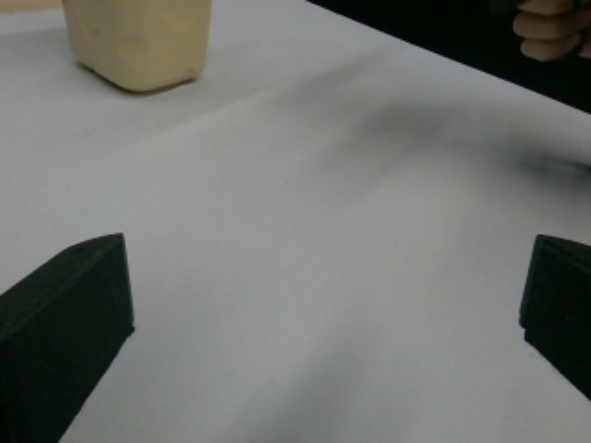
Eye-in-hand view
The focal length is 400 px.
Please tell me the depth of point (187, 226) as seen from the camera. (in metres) Approximately 0.207 m.
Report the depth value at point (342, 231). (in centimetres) Its depth is about 23.2 cm.
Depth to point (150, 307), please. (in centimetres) Approximately 16.8 cm.
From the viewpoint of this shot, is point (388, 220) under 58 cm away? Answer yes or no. yes
